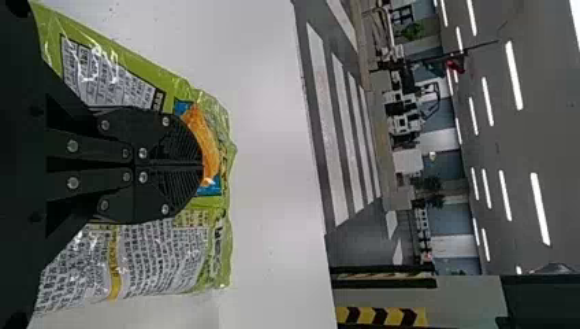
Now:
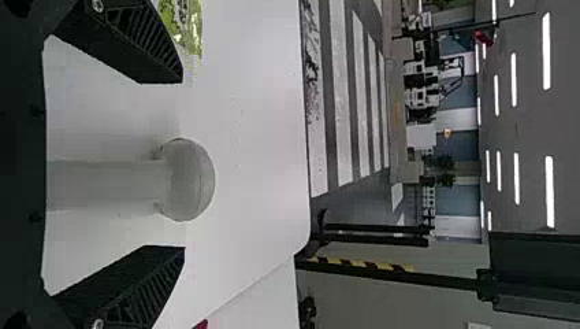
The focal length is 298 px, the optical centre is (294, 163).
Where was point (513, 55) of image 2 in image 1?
[484, 79]
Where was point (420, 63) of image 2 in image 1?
[398, 92]
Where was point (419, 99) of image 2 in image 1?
[401, 126]
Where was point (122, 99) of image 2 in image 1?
[161, 311]
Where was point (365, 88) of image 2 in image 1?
[351, 123]
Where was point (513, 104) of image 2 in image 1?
[491, 123]
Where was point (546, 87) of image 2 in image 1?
[519, 107]
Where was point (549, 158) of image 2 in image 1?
[534, 174]
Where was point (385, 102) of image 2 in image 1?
[370, 132]
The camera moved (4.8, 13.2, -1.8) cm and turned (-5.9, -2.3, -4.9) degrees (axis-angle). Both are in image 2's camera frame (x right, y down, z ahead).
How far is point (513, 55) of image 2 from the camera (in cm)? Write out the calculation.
Match in image 1: (484, 79)
Lens distortion: small
With the camera's turn undone = (484, 79) rotated by (5.9, 2.3, 4.9) degrees = (516, 60)
Disparity in y = 60 − 55 = 5 px, too small to triangulate
Estimated depth ≈ 698.6 cm
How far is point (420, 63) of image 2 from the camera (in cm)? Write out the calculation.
Match in image 1: (398, 92)
Lens distortion: small
With the camera's turn undone = (398, 92) rotated by (5.9, 2.3, 4.9) degrees = (422, 67)
Disparity in y = 67 − 63 = 4 px, too small to triangulate
Estimated depth ≈ 835.1 cm
